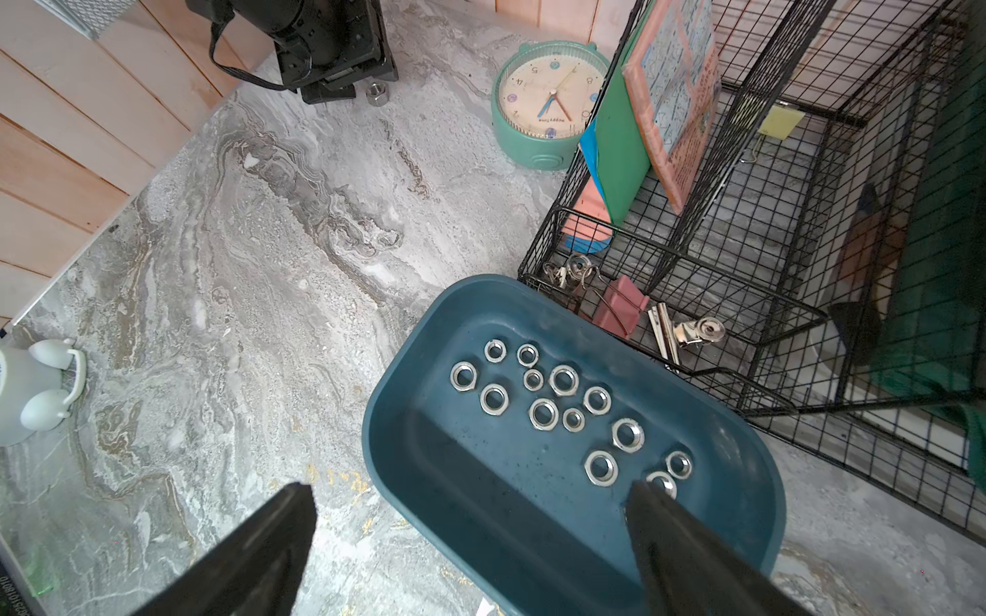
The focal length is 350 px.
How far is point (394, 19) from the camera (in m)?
0.462
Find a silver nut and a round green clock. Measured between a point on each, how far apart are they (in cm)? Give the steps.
Silver nut: pixel (378, 95), depth ≈ 41.9 cm
Round green clock: pixel (549, 82), depth ≈ 35.7 cm
Difference across the image ≈ 19.6 cm
Depth difference = 41.9 - 35.7 = 6.2 cm
Total distance = sqrt(difference across the image^2 + depth difference^2) = sqrt(19.6^2 + 6.2^2) = 20.6 cm
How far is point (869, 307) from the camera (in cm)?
19.6
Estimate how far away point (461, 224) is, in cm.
35.5
